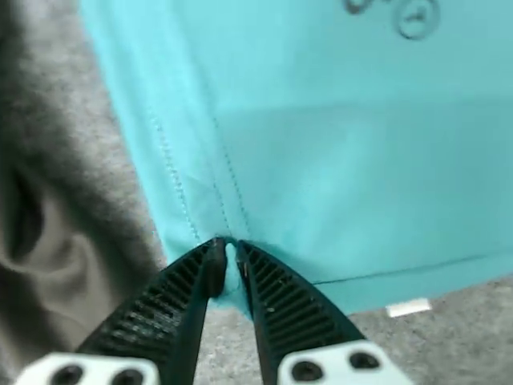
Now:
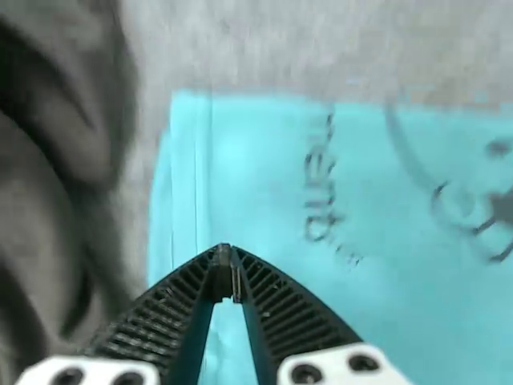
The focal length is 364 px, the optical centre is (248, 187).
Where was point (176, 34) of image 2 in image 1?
out of view
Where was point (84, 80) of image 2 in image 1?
out of view
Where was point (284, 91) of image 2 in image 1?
out of view
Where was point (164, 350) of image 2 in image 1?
on the gripper
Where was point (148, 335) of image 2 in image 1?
on the gripper
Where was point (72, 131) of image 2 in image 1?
out of view
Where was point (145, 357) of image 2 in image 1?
on the gripper
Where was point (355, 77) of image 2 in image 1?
out of view
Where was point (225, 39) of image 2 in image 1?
out of view
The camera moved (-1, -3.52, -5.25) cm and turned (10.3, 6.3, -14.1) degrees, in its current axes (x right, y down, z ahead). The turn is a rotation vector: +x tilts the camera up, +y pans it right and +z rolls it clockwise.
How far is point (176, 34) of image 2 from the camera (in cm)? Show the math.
Match in image 1: out of view, so can't triangulate
Estimated depth ≈ 15.9 cm
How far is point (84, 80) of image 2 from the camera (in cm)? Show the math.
Match in image 1: out of view, so can't triangulate
Estimated depth ≈ 14.6 cm
